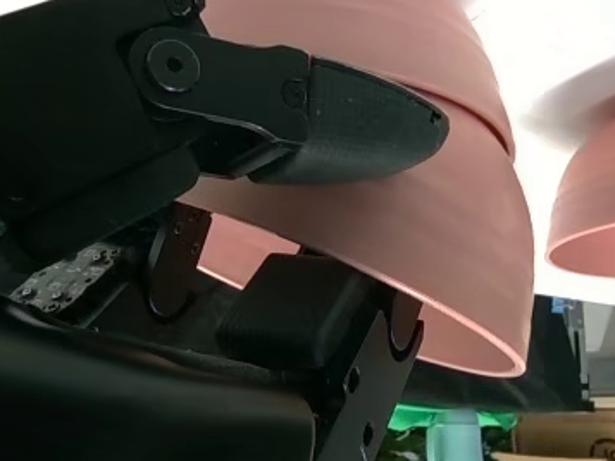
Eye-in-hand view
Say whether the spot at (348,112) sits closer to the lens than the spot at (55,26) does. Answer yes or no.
no
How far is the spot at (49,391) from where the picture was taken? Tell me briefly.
Maybe 6.3cm.
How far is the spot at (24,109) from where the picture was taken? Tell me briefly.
That's 7.6cm.
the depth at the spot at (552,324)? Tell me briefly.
The depth is 97.9cm.
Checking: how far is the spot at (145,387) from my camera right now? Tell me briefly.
7.0cm, roughly.
